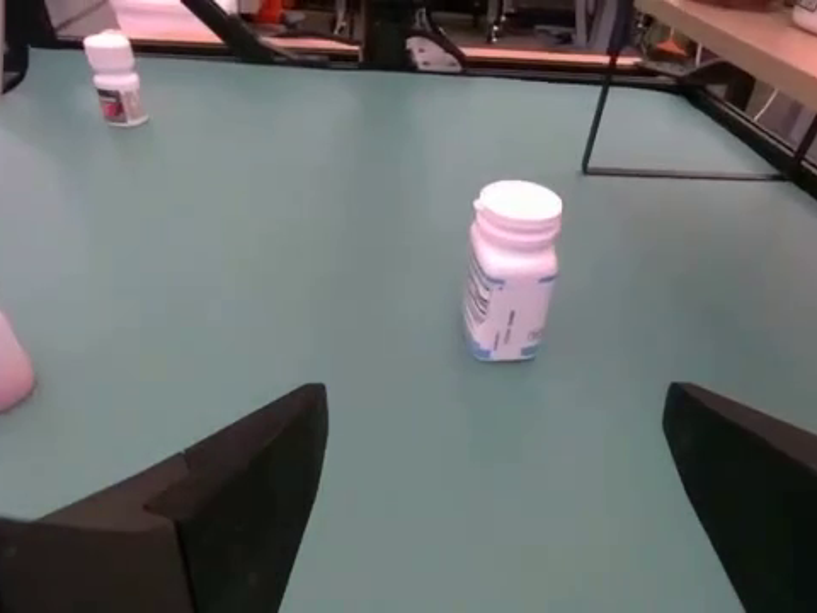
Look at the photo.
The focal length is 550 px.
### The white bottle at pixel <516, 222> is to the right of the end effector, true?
yes

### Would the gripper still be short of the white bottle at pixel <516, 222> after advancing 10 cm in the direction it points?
yes

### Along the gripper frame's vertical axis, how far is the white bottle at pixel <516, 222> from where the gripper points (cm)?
0.6 cm up

